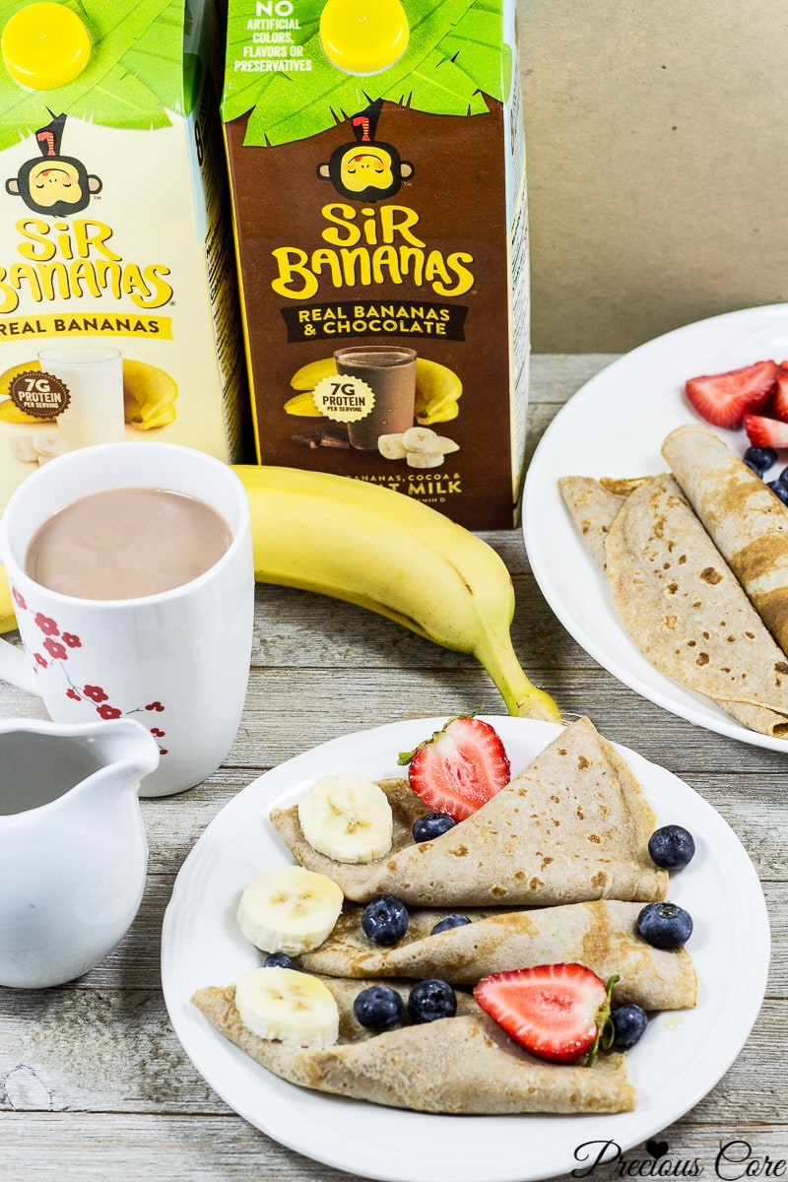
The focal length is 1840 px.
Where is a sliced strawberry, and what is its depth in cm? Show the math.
Position in the image: (549, 1009)
Edges: (474, 992), (606, 1021)
Size in pixels = sqrt((606 - 474)^2 + (1021 - 992)^2) = 135 px
Real size: about 3.9 cm
Distance from the camera = focal length * real size / size in pixels = 1840 * 3.9 / 135 = 53.2 cm
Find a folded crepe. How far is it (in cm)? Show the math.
Position in the image: (428, 1063)
Edges: (191, 999), (631, 1094)
Size in pixels = sqrt((631 - 191)^2 + (1094 - 999)^2) = 450 px
Real size: about 12.8 cm
Distance from the camera = focal length * real size / size in pixels = 1840 * 12.8 / 450 = 52.3 cm
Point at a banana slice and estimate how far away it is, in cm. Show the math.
Position in the image: (289, 909)
Edges: (237, 921), (344, 896)
Size in pixels = sqrt((344 - 237)^2 + (921 - 896)^2) = 110 px
Real size: about 3.4 cm
Distance from the camera = focal length * real size / size in pixels = 1840 * 3.4 / 110 = 56.9 cm
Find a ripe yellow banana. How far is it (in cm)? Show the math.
Position in the image: (391, 566)
Edges: (235, 469), (558, 713)
Size in pixels = sqrt((558 - 235)^2 + (713 - 469)^2) = 405 px
Real size: about 15.3 cm
Distance from the camera = focal length * real size / size in pixels = 1840 * 15.3 / 405 = 69.5 cm
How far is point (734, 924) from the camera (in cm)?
56.3
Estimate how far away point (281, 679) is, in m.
0.687
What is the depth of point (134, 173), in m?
0.652
